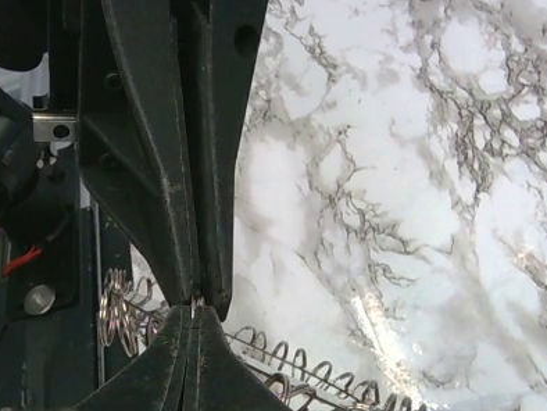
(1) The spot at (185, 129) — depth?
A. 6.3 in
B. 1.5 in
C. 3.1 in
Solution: A. 6.3 in
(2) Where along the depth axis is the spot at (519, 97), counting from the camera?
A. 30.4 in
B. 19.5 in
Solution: B. 19.5 in
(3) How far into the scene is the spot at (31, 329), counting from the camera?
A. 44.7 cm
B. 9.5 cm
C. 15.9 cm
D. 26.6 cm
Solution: A. 44.7 cm
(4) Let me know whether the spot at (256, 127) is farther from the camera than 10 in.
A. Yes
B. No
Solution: A. Yes
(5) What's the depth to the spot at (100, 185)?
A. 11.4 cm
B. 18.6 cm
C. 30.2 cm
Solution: B. 18.6 cm
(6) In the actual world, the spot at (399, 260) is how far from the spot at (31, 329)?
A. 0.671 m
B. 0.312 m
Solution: B. 0.312 m
